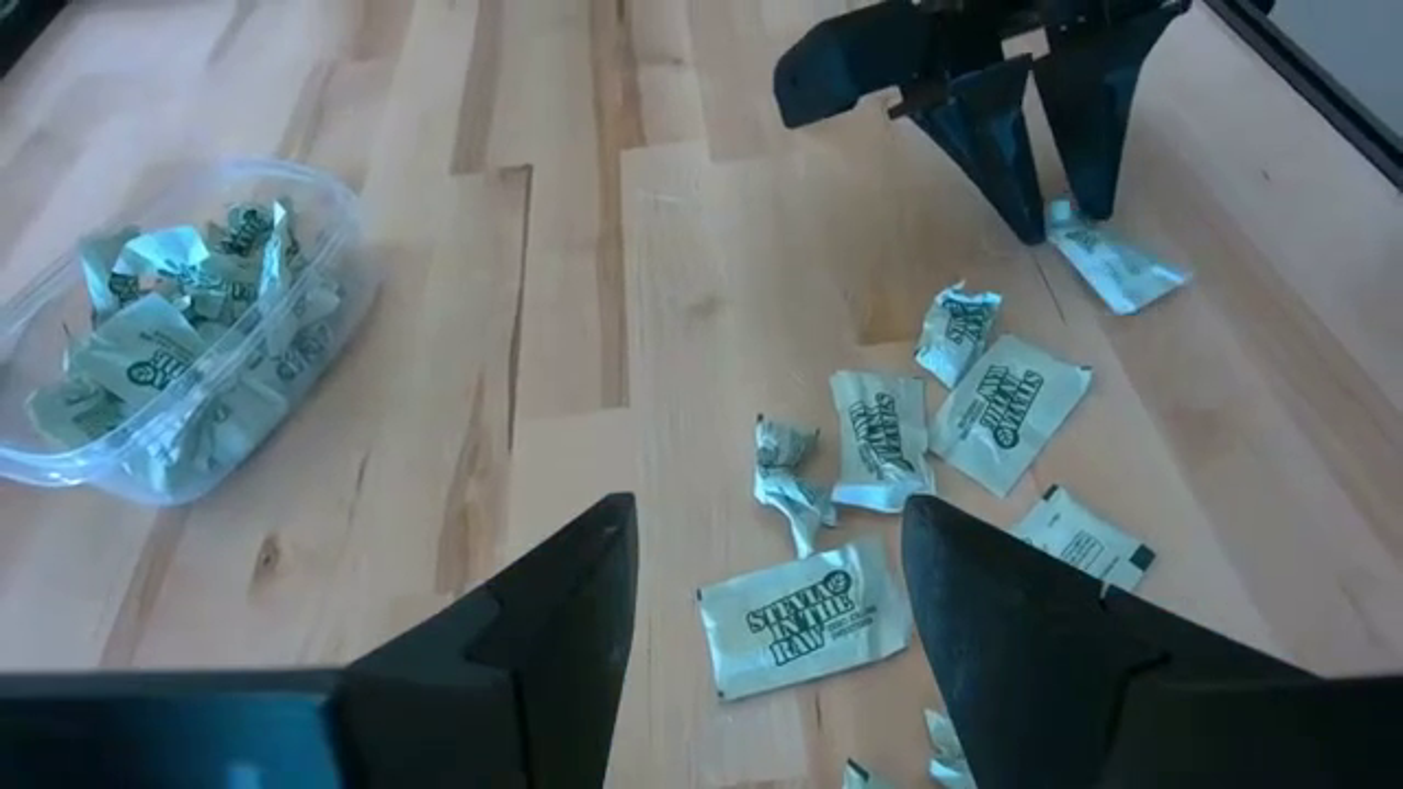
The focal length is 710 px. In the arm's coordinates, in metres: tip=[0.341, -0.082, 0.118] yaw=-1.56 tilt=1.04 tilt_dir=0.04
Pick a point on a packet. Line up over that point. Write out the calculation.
Packet: pixel (801, 621)
Spot straight below the gripper: (771, 727)
Error right in the image ≈ 0.010 m
Error up in the image ≈ 0.028 m
Image right, in the arm's axes = (cos(yaw), sin(yaw)) = (cos(-1.56), sin(-1.56)) = (0.011, -1.000)
Image up, in the arm's axes = (-sin(yaw), cos(yaw)) = (1.000, 0.011)
Move = error right * image right + error up * image up = 0.010 * (0.011, -1.000) + 0.028 * (1.000, 0.011) = (0.028, -0.010) m
Goal = tip + move = (0.341, -0.082) + (0.028, -0.010) = (0.369, -0.092) m
Distance to move = sqrt(0.028^2 + (-0.010)^2) = 0.030 m
Lined up to begin with (within 0.02 m)? 0.030 >= 0.02, so no
